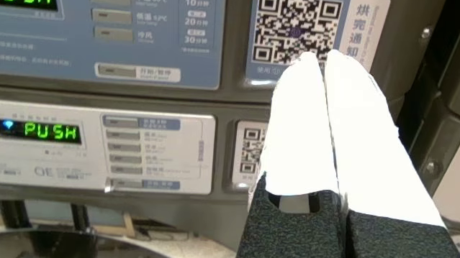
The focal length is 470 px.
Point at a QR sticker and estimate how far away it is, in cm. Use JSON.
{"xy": [296, 30], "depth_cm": 35.1}
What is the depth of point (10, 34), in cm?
33.5
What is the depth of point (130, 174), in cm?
43.7
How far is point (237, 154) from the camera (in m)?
0.43
